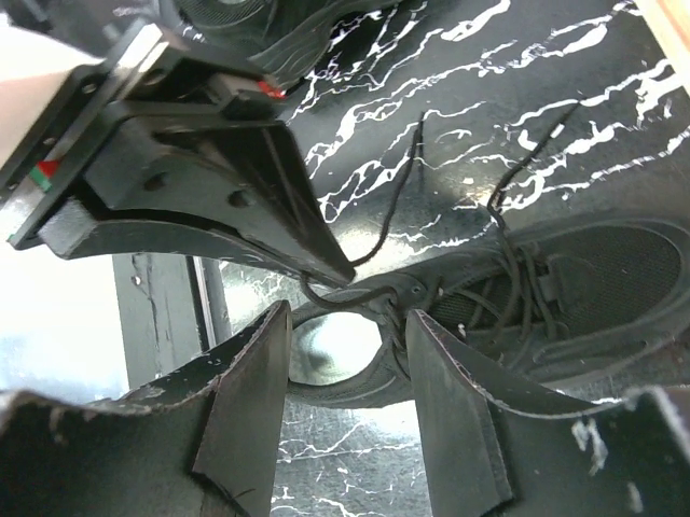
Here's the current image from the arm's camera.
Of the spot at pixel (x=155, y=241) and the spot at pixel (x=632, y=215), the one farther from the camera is the spot at pixel (x=632, y=215).
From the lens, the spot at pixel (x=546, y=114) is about 0.297 m away.
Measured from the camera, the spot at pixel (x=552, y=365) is 0.234 m away.
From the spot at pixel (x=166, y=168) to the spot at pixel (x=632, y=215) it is 0.226 m.
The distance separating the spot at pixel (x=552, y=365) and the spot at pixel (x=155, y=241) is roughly 0.211 m.
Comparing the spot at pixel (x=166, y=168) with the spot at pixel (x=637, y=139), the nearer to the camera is the spot at pixel (x=166, y=168).
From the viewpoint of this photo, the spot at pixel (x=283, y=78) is 0.391 m away.
